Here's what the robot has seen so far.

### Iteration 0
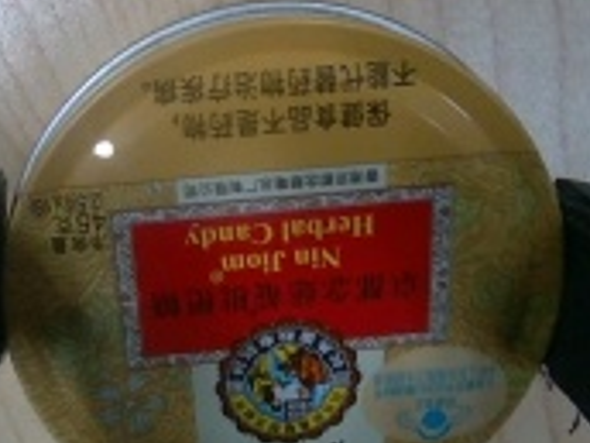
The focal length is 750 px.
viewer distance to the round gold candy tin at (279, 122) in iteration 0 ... 3.0 inches

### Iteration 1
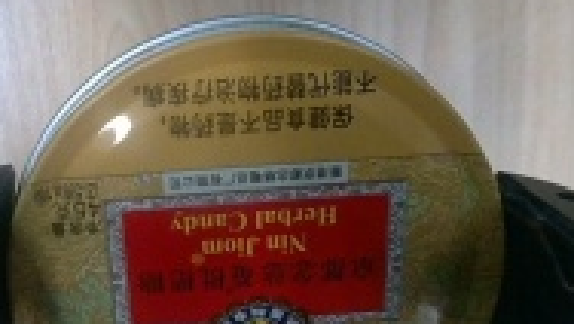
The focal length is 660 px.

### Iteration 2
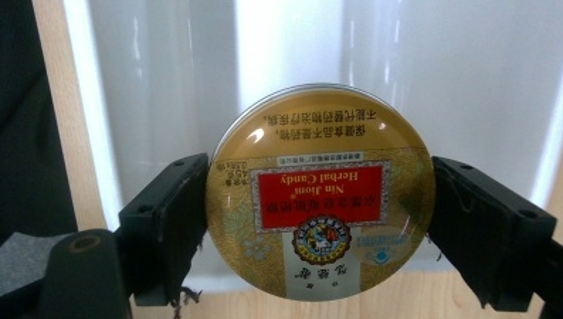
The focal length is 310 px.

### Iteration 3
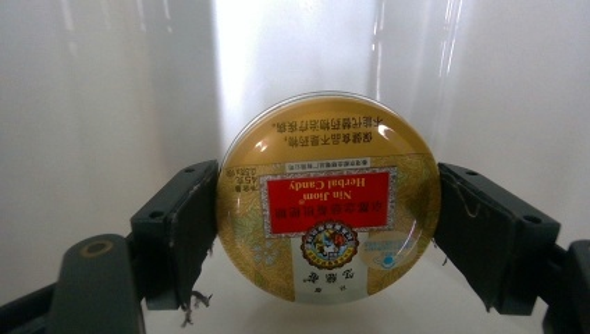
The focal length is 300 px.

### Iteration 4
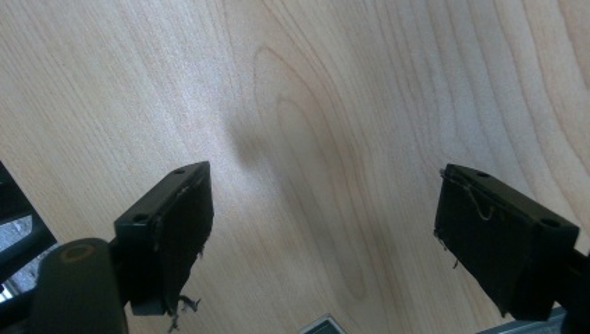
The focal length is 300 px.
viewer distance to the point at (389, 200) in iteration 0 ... 3.2 inches
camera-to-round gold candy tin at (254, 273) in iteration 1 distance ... 3.3 inches
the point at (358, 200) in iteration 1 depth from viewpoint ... 3.3 inches
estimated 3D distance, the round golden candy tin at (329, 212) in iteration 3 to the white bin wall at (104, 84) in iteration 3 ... 4.9 inches
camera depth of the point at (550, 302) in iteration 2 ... 2.6 inches
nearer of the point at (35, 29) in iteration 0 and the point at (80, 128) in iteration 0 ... The point at (80, 128) in iteration 0
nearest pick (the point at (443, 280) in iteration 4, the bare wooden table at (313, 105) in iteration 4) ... The bare wooden table at (313, 105) in iteration 4
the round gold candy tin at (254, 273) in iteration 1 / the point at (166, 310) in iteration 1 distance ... 0.5 inches
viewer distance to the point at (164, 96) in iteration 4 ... 4.9 inches
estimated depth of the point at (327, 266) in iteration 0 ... 3.2 inches
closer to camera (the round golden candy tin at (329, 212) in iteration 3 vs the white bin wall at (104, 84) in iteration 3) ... The round golden candy tin
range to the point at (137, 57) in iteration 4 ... 4.7 inches
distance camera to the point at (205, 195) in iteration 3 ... 3.3 inches
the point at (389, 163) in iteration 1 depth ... 3.3 inches
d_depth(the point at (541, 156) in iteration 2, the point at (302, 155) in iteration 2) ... 7.6 inches
